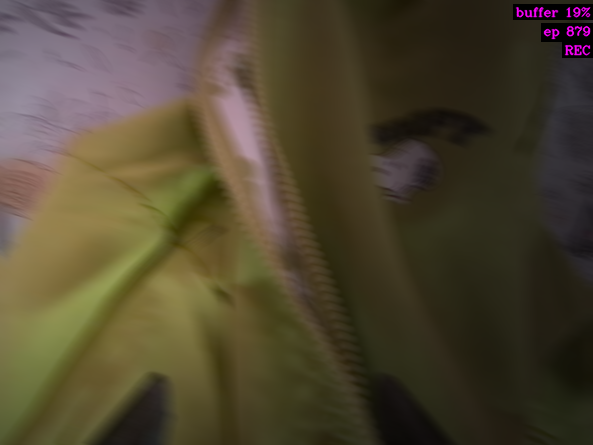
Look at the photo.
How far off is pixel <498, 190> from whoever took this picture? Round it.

16 cm

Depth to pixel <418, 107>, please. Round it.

17 cm

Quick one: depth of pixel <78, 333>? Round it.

12 cm

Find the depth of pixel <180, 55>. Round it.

18 cm

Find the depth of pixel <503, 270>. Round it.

16 cm

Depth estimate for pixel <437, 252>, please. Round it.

16 cm

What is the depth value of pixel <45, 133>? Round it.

16 cm

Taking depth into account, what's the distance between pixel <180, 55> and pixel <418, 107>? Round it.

14 cm

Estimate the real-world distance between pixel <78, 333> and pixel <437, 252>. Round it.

17 cm

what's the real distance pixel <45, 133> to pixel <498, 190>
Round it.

24 cm

